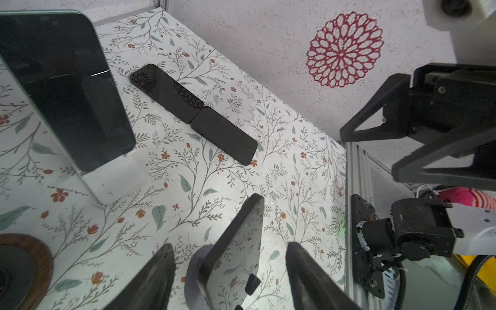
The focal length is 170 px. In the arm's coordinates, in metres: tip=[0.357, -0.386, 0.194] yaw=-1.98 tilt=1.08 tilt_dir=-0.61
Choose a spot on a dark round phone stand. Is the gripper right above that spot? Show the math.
Dark round phone stand: pixel (193, 295)
Going straight down, the gripper lands at: (223, 255)
Gap right in the image ~ 0.020 m (measured parallel to the ground, though from here the point appears left of the landing spot)
Gap up in the image ~ -0.031 m
Image right, in the arm's axes = (cos(yaw), sin(yaw)) = (cos(-1.98), sin(-1.98)) = (-0.398, -0.917)
Image up, in the arm's axes = (-sin(yaw), cos(yaw)) = (0.917, -0.398)
Move = gap right * image right + gap up * image up = 0.020 * (-0.398, -0.917) + (-0.031) * (0.917, -0.398) = (-0.036, -0.006) m
Target = tip + move = (0.357, -0.386) + (-0.036, -0.006) = (0.321, -0.392) m
Length of the move = sqrt((-0.036)**2 + (-0.006)**2) = 0.036 m
Lined up (within 0.02 m)? 0.036 >= 0.02, so no
